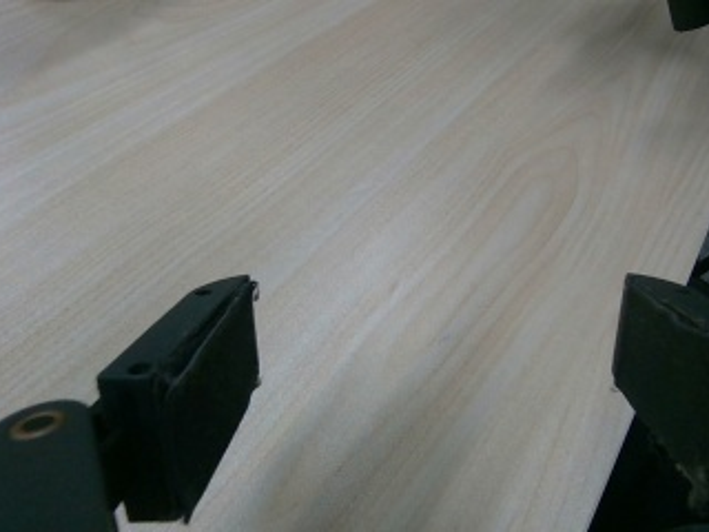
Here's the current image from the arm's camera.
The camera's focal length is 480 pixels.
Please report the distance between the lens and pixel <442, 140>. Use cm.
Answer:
about 19.8 centimeters
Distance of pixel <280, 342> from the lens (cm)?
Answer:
about 14.4 centimeters
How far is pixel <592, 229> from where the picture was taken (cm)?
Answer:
about 17.6 centimeters
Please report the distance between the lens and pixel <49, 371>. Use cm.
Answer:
about 13.6 centimeters
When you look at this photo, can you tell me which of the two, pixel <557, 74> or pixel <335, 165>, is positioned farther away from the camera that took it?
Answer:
pixel <557, 74>
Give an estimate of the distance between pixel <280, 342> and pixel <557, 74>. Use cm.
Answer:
about 19.3 centimeters
